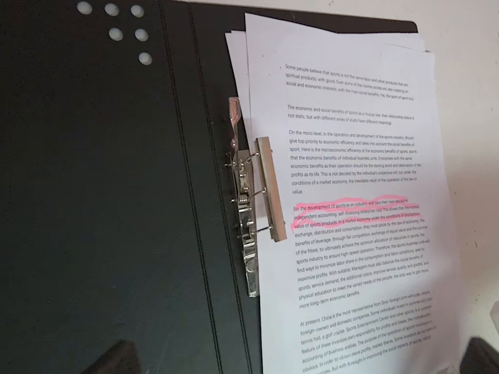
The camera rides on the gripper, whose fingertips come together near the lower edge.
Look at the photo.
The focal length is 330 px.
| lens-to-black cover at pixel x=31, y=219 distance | 7.2 inches. |
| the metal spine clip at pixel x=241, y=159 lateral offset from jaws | Left 1.4 inches. |
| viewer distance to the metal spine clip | 9.6 inches. |
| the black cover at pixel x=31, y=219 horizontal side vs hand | Left. |
